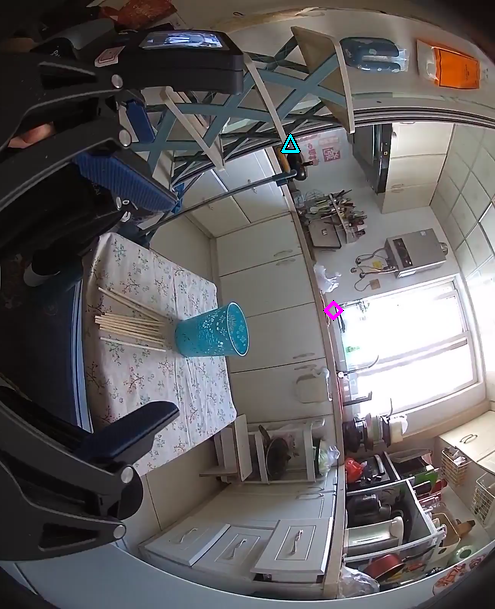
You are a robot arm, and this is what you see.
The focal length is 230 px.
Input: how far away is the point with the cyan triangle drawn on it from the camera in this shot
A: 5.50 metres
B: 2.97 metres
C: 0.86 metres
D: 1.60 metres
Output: D
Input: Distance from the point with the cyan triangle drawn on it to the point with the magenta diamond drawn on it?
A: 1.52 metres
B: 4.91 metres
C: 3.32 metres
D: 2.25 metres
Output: A
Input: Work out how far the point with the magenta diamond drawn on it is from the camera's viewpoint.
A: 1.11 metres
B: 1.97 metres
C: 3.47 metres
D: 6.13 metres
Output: B
